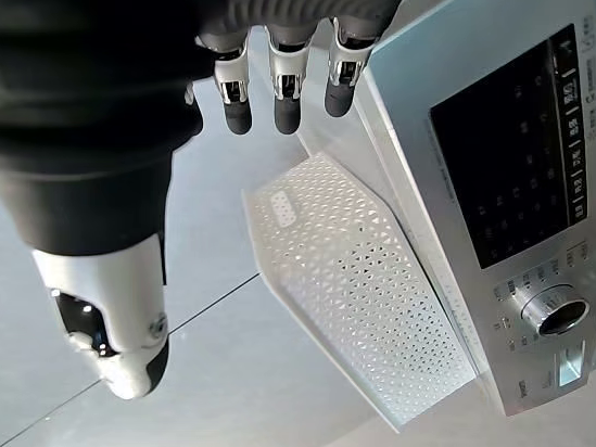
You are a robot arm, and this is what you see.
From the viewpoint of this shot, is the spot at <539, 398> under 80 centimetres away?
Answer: yes
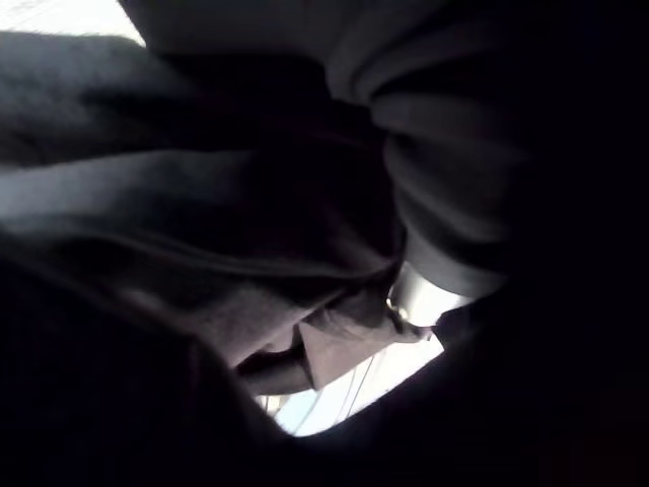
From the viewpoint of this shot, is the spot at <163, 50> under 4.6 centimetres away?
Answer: no
